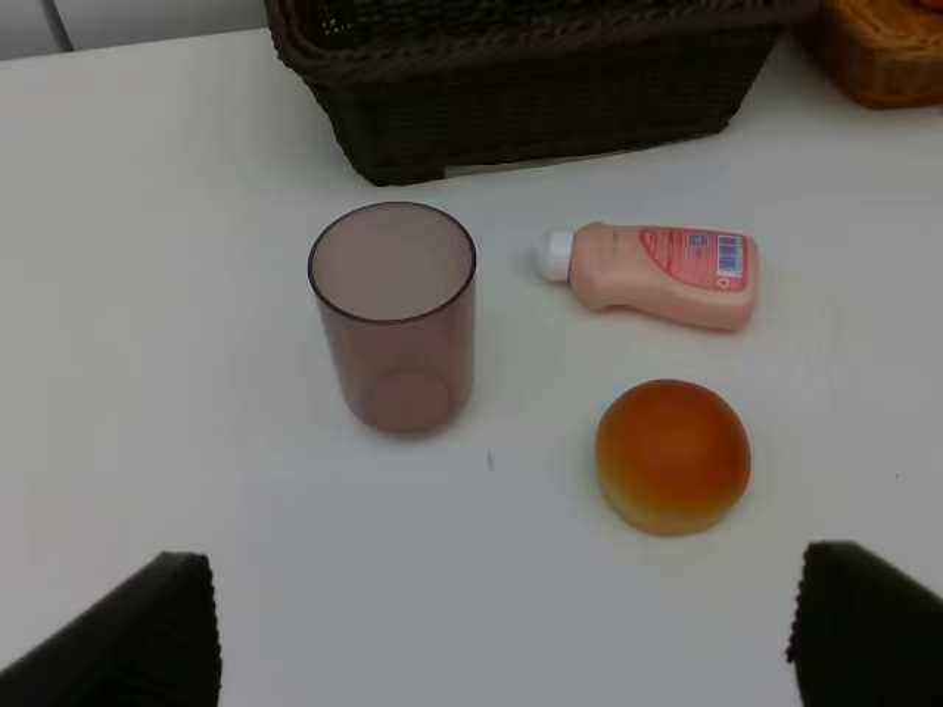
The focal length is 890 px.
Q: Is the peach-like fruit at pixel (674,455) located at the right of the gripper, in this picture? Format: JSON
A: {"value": true}
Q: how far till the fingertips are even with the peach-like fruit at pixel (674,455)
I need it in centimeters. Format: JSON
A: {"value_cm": 22.7}
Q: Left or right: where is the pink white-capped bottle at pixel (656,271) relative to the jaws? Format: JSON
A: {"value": "right"}
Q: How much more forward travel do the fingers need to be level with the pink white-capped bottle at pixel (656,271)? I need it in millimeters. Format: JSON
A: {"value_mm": 329}
